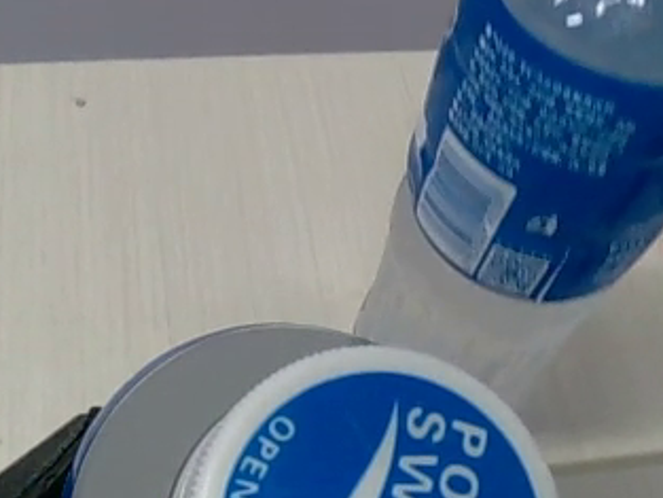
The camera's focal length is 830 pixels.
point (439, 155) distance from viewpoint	188 mm
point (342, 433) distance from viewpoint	75 mm
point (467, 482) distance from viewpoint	75 mm
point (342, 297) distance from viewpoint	307 mm
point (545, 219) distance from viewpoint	178 mm
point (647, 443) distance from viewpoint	289 mm
